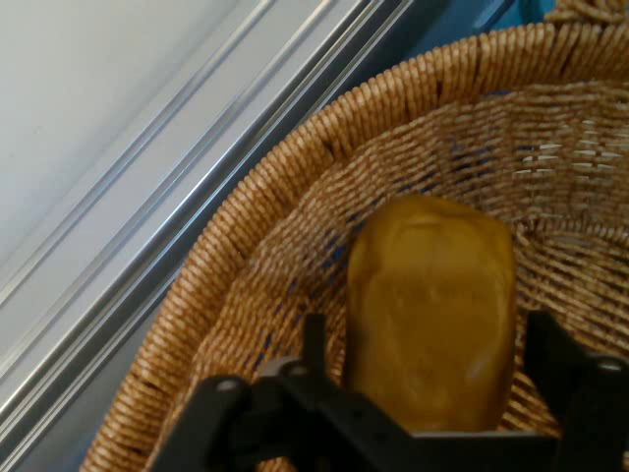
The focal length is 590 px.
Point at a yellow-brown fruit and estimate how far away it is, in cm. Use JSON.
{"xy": [432, 304], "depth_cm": 18.4}
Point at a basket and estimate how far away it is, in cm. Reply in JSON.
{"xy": [246, 246], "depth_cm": 19.9}
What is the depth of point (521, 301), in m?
0.230
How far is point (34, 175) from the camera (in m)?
0.324
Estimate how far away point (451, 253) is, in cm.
19.0
